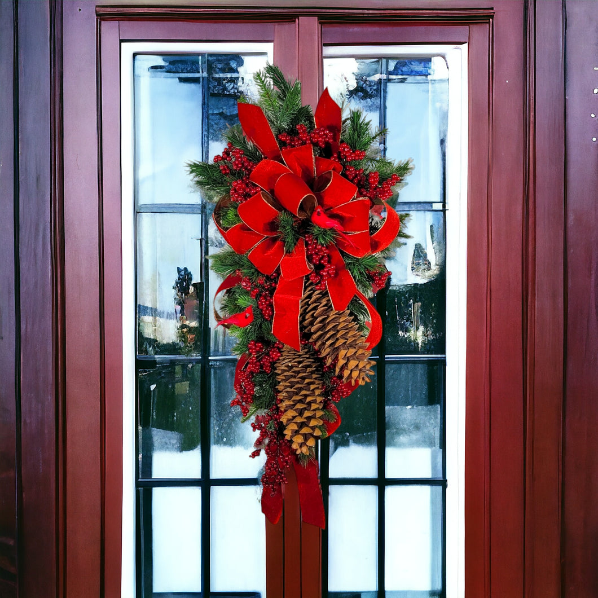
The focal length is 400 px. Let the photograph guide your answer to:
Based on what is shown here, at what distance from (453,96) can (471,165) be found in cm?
20

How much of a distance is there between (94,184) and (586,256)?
129 centimetres

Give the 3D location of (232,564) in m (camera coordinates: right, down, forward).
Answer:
(-0.18, 0.73, 1.11)

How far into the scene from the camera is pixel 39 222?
1.03 m

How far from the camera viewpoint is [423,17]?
3.36 ft

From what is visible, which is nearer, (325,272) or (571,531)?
(325,272)

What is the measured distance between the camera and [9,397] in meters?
1.04

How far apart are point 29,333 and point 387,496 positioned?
105 cm

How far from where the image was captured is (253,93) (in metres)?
1.06

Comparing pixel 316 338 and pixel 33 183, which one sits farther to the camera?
pixel 33 183

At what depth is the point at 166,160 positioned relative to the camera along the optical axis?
3.57 ft

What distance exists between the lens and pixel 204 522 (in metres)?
1.10

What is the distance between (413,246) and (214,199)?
55 cm

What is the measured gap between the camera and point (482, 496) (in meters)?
1.07

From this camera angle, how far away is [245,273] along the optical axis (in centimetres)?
88

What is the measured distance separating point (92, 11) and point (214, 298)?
32.4 inches

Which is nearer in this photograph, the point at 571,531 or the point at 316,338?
the point at 316,338

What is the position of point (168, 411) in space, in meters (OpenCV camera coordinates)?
(-0.36, 0.31, 1.10)

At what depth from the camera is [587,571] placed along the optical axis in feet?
3.44

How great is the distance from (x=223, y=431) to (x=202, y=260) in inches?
18.6

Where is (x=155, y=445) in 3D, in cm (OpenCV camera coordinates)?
(-39, 40, 110)
